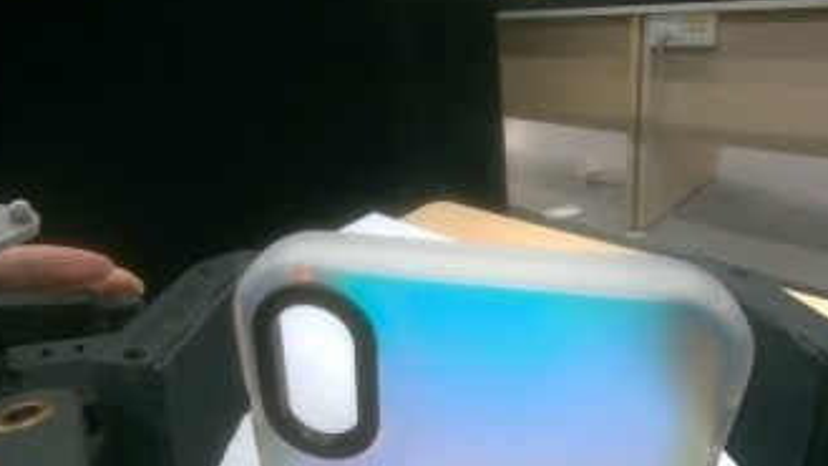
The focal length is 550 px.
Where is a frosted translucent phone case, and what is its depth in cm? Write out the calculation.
Pixel: (549, 363)
Opposite edges: (250, 389), (741, 389)
Span in the image = 741 - 250 = 491 px
Actual span: about 7.2 cm
Distance from the camera = focal length * actual span / span in the image = 550 * 7.2 / 491 = 8.1 cm
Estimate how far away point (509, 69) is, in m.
1.867
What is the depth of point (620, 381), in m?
0.077
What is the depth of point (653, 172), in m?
1.710
